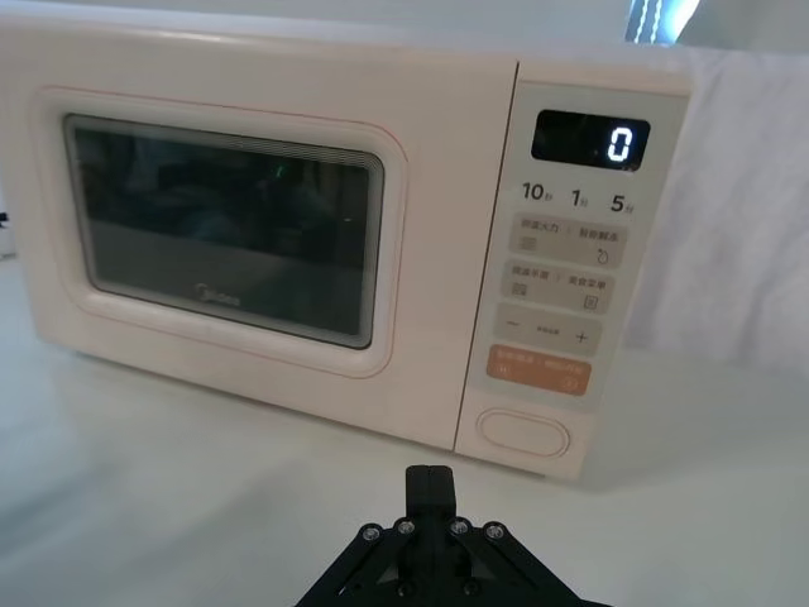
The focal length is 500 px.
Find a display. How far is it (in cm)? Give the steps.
Pixel: (604, 142)
Opposite edges: (535, 133), (645, 147)
Span in the image = sqrt((645 - 535)**2 + (147 - 133)**2) = 111 px
Physical span ~ 5.3 cm
Depth = focal length * physical span / span in the image = 500 * 5.3 / 111 = 23.9 cm
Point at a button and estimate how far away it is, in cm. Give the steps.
Pixel: (515, 430)
Opposite edges: (478, 421), (568, 443)
Span in the image = sqrt((568 - 478)**2 + (443 - 421)**2) = 93 px
Physical span ~ 5.7 cm
Depth = focal length * physical span / span in the image = 500 * 5.7 / 93 = 30.6 cm
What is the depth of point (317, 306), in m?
0.329
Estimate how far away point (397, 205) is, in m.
0.283
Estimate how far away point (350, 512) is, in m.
0.295
